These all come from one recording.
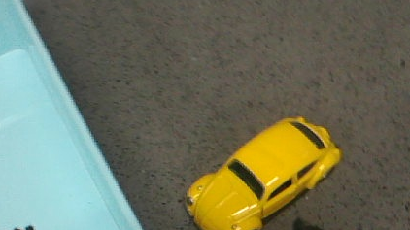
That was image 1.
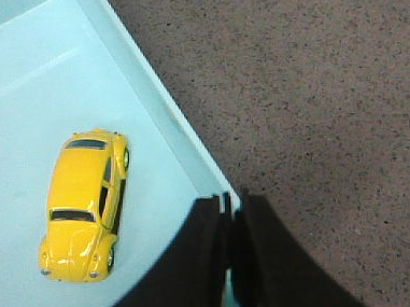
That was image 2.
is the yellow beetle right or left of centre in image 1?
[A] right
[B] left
[A]

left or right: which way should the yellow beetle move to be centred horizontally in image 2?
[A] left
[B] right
[B]

